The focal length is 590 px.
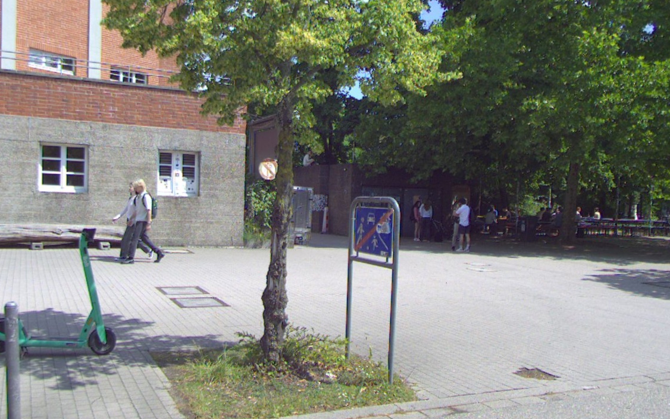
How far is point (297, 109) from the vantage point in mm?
5745

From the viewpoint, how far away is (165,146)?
1569 cm

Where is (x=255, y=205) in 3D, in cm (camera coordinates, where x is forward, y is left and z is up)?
(1701, 236, 10)

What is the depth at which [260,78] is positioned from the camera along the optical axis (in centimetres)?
592

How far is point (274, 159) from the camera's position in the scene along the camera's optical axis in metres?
5.26

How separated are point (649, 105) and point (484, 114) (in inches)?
180

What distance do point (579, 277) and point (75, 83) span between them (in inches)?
496

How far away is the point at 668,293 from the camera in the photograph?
11.5m

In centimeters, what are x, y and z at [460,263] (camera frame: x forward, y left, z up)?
(1422, -295, -125)

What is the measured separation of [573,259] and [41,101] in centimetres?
1417

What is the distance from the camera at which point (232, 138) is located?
53.7ft

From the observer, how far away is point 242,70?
5.37 m

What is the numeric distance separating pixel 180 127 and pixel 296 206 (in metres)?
5.17

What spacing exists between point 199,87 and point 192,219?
411 inches

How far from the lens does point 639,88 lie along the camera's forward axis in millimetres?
17697

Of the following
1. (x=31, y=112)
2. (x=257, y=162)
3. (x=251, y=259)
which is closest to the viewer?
(x=251, y=259)

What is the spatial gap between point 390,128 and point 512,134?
5.80 meters

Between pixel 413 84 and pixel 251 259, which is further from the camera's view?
pixel 251 259

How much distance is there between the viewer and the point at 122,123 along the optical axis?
14.9 m

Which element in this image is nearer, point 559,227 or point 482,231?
point 559,227

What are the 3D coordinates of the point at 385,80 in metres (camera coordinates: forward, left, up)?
(5.56, -0.46, 1.16)

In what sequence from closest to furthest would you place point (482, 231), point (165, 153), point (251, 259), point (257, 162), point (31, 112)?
point (251, 259)
point (31, 112)
point (165, 153)
point (257, 162)
point (482, 231)
